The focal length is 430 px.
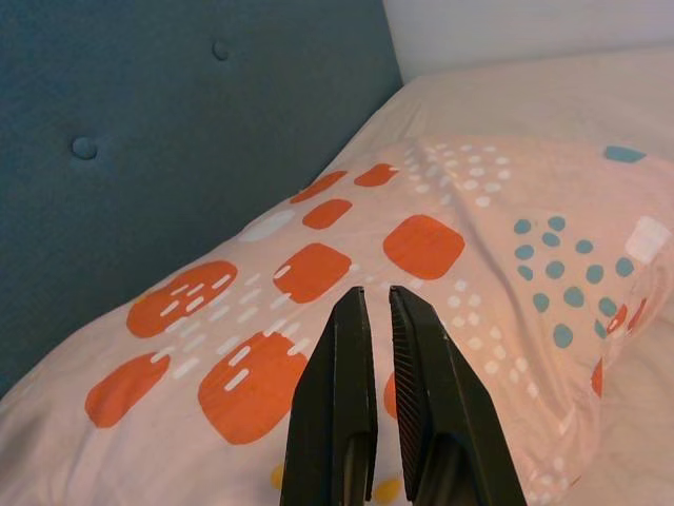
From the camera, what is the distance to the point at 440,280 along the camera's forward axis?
0.299 metres

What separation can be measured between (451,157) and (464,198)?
0.243 feet

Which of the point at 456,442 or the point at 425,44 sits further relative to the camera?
the point at 425,44

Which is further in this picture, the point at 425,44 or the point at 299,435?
the point at 425,44

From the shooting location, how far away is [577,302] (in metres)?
0.288

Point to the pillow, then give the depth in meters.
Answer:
(316, 272), 0.322 meters

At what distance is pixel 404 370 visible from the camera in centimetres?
8.7

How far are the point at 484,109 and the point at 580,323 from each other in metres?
0.525

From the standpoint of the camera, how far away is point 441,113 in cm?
74.8

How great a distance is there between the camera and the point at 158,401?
266 mm

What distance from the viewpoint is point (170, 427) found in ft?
0.828

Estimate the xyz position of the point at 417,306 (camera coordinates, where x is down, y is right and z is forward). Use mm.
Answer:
(13, 18, 96)

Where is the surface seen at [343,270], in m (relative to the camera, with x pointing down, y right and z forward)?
(0.017, 0.005, 0.318)

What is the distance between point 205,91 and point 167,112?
0.061 meters

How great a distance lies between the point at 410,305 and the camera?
0.317 ft

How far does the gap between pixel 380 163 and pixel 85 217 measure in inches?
11.71

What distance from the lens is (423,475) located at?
0.240ft

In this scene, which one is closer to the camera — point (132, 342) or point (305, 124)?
point (132, 342)
